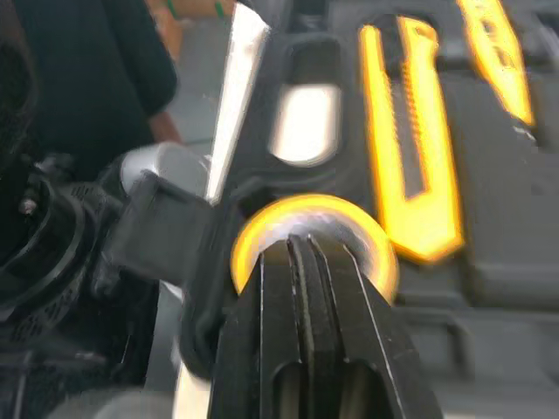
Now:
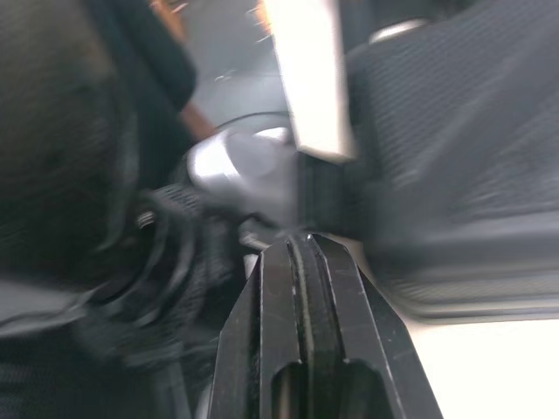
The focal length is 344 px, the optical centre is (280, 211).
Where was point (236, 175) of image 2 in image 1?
hidden
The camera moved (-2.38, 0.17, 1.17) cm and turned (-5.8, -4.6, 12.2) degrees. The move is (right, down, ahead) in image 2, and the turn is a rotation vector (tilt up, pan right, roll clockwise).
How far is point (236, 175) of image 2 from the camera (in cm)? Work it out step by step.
Match in image 1: hidden, so can't triangulate
Depth by eye: about 32.7 cm
